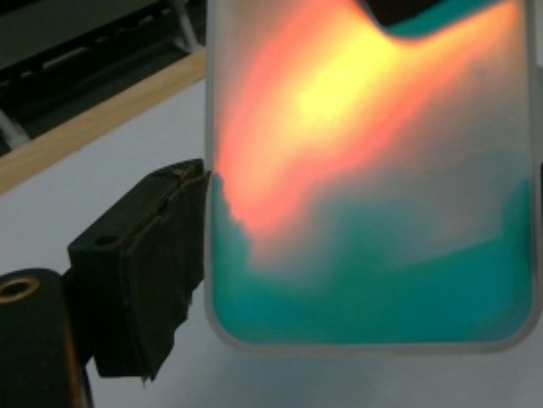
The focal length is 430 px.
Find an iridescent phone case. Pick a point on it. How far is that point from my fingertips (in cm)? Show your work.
Where the fingertips would meet: pixel (365, 201), depth ≈ 11.4 cm
Iridescent phone case: pixel (373, 255), depth ≈ 8.6 cm
Forward = object depth − fingertip depth = 8.6 − 11.4 = -2.8 cm
Right of the fingertips ≈ -0.1 cm
Down from the fingertips ≈ 0.9 cm
Distance = √(forward² + right² + down²) = √((-2.8)² + (-0.1)² + 0.9²) = 2.9 cm
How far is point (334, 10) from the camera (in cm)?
8.6
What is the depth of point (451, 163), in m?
0.09
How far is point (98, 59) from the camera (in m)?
1.91
